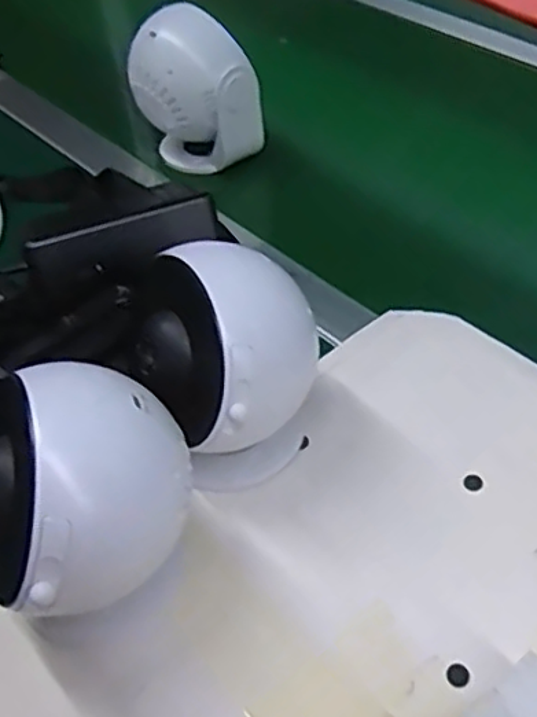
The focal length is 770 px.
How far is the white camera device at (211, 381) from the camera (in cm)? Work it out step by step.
Edges: (218, 240), (218, 492)
Real size: about 13.0 cm
Apparent size = 492 - 240 = 252 px
Depth = focal length * real size / apparent size = 770 * 13.0 / 252 = 39.7 cm
